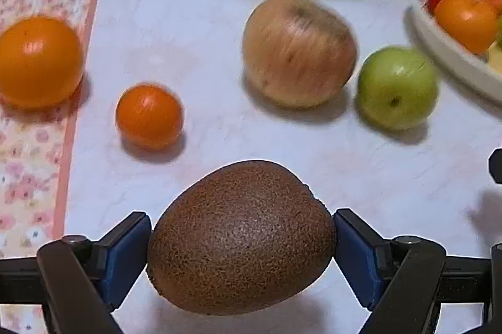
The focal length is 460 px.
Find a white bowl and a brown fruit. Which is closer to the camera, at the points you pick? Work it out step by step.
White bowl: at (460, 62), depth: about 32.1 cm
Brown fruit: at (247, 235), depth: about 12.9 cm
Comparison: 12.9 < 32.1
Answer: brown fruit
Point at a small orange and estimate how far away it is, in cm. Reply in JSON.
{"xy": [37, 60], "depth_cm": 23.7}
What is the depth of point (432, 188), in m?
0.264
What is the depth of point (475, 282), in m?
0.091
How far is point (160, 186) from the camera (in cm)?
23.8
